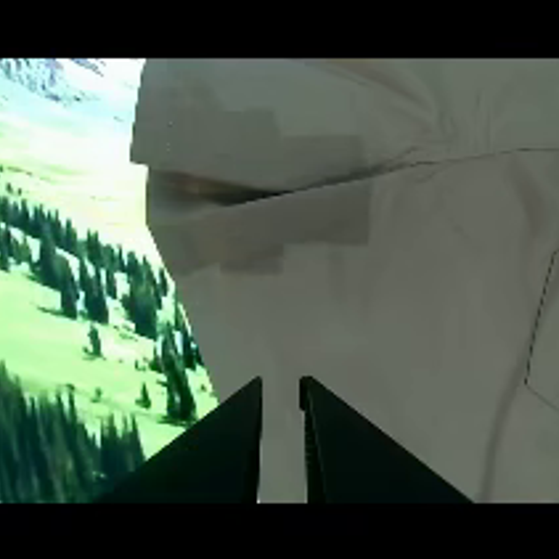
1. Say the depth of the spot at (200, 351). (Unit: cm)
~28.4 centimeters
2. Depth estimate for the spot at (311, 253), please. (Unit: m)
~0.289 meters
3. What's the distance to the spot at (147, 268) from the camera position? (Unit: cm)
~28.4 centimeters
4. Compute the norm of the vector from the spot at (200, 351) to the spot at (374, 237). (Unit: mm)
~94 millimeters
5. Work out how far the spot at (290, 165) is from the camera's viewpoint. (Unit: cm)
~28.0 centimeters
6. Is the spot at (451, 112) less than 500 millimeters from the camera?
Yes
